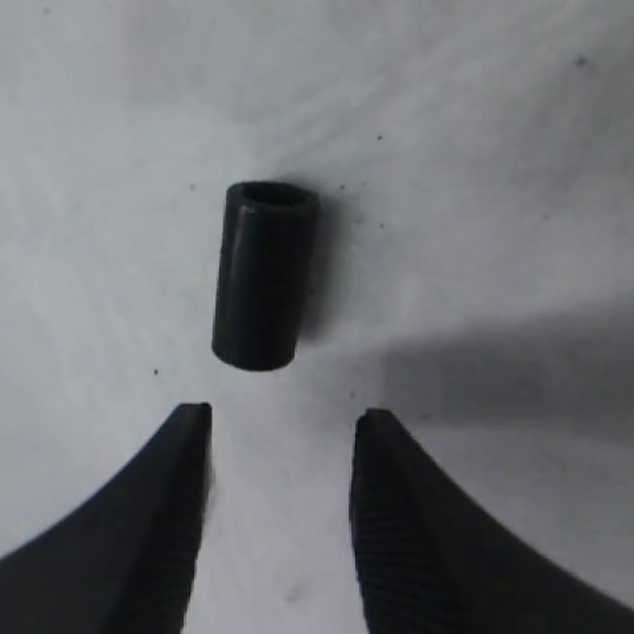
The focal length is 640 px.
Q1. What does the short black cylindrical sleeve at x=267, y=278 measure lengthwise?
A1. About 3.8 cm

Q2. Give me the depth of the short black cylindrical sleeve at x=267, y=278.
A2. About 12.2 cm

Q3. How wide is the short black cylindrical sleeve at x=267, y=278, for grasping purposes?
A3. About 1.8 cm

